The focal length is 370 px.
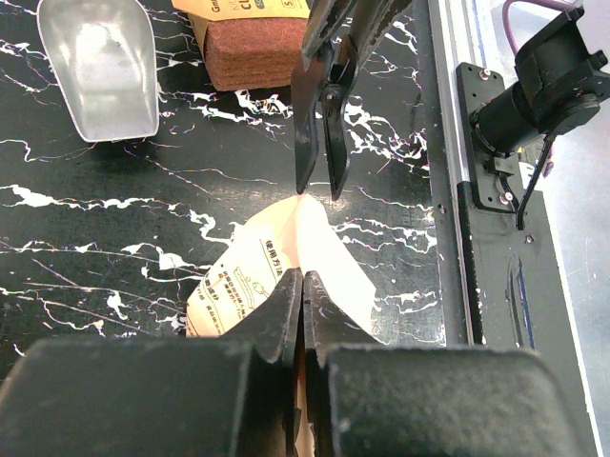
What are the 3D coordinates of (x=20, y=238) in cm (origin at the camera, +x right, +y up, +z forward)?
(-20.5, -0.5, 26.4)

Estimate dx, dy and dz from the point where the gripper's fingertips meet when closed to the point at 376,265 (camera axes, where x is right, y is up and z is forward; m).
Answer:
(0.069, -0.012, 0.202)

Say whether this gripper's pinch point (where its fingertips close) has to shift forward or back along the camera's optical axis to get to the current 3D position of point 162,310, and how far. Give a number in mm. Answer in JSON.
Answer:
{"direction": "forward", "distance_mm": 131}

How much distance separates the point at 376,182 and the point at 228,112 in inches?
6.31

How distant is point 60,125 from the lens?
29.7cm

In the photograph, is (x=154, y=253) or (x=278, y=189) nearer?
(x=154, y=253)

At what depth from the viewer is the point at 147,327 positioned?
273 millimetres

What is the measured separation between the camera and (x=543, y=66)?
33.5 cm

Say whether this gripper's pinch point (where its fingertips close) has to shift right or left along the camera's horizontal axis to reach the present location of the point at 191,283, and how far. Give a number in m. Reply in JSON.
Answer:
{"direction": "left", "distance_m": 0.089}

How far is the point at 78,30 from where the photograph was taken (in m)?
0.308

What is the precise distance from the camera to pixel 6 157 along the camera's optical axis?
0.277 meters

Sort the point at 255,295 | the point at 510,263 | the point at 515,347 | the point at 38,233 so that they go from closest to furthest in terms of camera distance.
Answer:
the point at 255,295
the point at 38,233
the point at 515,347
the point at 510,263

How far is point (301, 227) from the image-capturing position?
16.3 centimetres

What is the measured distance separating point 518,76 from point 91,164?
1.317ft

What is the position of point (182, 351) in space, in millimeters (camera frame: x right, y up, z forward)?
(-11, -11, 33)

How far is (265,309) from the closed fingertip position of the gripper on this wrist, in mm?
50

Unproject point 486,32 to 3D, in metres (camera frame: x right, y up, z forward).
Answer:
(0.255, 0.282, 0.520)

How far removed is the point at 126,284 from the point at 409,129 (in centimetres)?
32.7

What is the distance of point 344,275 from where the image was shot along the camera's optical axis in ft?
0.686

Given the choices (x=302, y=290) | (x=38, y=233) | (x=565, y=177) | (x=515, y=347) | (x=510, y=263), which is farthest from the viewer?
(x=565, y=177)

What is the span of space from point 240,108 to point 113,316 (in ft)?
0.704

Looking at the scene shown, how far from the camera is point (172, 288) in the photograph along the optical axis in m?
0.288

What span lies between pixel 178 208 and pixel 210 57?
0.454ft

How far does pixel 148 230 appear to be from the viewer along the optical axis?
29.4cm

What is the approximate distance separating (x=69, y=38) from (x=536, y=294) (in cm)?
50.9

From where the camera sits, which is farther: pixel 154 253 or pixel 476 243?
pixel 476 243

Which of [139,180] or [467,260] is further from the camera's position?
[467,260]
